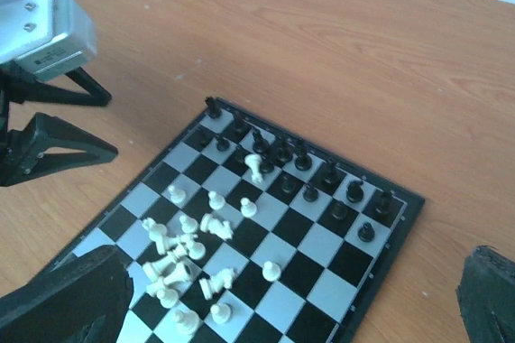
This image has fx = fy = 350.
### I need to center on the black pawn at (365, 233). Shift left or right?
Right, judging by the image.

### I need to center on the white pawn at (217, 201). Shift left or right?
Left, judging by the image.

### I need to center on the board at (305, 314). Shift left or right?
Right, judging by the image.

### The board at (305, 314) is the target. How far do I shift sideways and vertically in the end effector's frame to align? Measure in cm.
To center the board at (305, 314) on the tool axis, the gripper moves 1.0 centimetres to the right and 18.8 centimetres down.

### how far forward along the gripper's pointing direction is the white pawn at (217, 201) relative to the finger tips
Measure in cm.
Approx. 22.5 centimetres.

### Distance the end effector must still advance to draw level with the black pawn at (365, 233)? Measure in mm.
182 millimetres or so.

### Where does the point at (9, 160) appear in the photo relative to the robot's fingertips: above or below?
The point at (9, 160) appears above the robot's fingertips in the photo.

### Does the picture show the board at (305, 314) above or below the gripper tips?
The board at (305, 314) appears below the gripper tips in the picture.

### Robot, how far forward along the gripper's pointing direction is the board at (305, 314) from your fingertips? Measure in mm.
That'd be 132 millimetres.

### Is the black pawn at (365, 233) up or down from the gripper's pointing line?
Shift down.

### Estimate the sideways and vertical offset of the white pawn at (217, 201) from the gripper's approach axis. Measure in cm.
It's 7.8 centimetres to the left and 14.1 centimetres down.

